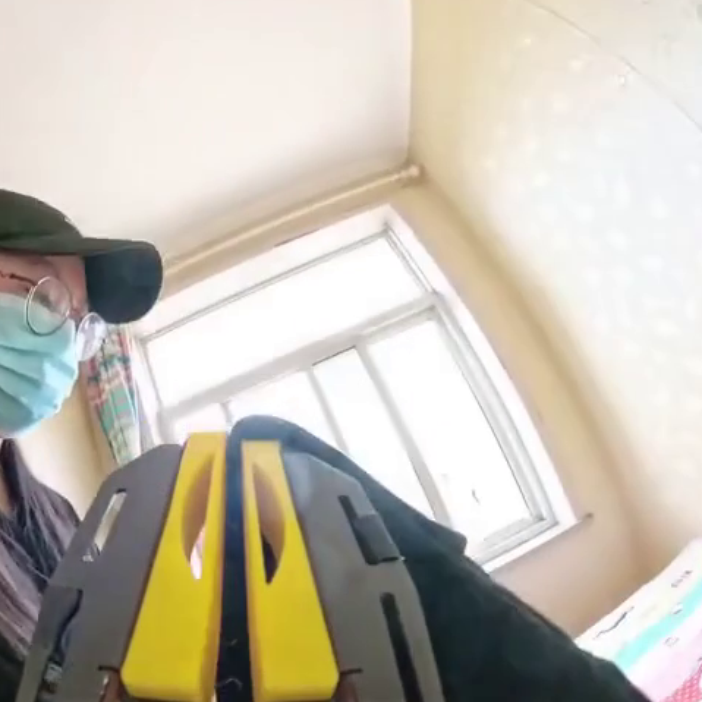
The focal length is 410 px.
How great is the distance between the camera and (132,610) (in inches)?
2.10

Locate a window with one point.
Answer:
[345,383]

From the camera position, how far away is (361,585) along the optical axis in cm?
7.0

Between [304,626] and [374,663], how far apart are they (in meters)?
0.014

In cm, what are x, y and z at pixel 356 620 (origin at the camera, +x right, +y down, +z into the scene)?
(0.3, 4.6, 6.3)

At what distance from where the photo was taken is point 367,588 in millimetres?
69

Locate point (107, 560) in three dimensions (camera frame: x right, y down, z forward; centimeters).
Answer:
(-4.5, 3.9, 6.1)

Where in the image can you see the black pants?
(521,674)

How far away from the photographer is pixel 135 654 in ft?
0.153

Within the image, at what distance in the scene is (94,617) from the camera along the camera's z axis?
0.050m

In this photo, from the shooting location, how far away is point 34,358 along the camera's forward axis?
25.3 cm

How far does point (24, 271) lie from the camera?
0.250 metres

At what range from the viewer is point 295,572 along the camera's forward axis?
7.0 centimetres
